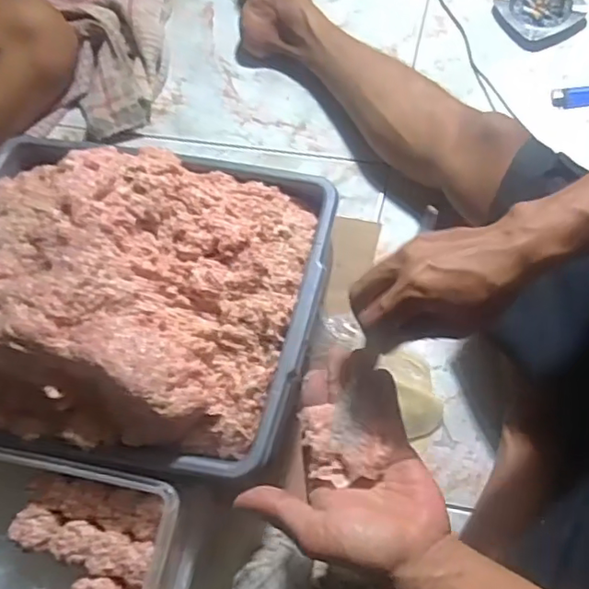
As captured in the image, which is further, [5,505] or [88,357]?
[5,505]

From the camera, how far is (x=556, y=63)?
71.9 cm

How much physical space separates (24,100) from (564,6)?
756mm

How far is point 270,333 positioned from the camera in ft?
1.764

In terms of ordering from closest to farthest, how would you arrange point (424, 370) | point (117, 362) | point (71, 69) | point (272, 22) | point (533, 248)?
1. point (533, 248)
2. point (117, 362)
3. point (424, 370)
4. point (272, 22)
5. point (71, 69)

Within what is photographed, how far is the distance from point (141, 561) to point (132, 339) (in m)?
0.191

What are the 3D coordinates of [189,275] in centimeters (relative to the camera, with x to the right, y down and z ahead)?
(-8.8, -1.7, 55.5)

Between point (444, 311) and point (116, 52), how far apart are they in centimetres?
67.0

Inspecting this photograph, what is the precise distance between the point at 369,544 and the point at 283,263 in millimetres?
291

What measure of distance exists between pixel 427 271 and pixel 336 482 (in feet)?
0.540

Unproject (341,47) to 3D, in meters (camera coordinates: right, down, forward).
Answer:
(0.070, -0.319, 0.734)

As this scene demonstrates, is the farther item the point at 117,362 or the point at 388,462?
the point at 117,362

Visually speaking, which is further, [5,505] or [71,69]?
[71,69]

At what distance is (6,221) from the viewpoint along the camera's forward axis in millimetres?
632

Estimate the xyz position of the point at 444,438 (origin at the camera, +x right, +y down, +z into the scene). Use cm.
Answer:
(16.4, 15.5, 57.9)

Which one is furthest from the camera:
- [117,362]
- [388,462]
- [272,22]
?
[272,22]

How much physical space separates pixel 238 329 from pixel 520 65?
53.2 cm

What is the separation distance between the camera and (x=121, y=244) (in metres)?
0.541

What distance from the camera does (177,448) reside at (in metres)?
0.532

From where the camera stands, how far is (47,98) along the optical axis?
871mm

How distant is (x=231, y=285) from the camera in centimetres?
54.8

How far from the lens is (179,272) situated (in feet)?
1.818

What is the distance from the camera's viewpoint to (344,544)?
353 millimetres
